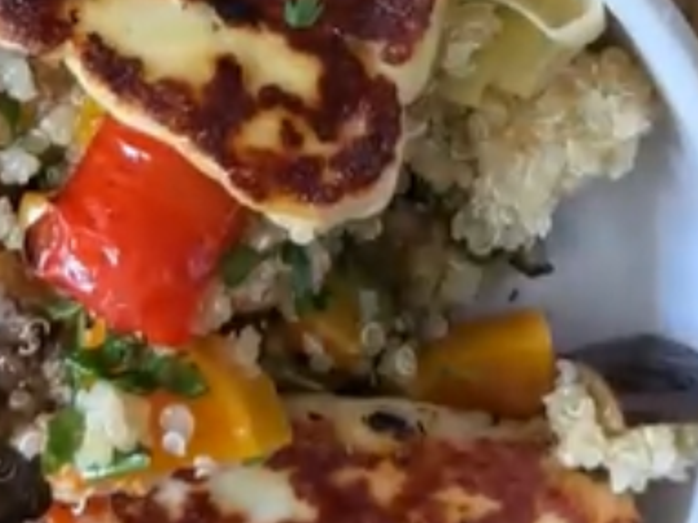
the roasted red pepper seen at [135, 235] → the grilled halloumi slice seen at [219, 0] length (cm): 3.6
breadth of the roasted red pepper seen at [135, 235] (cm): 3.1
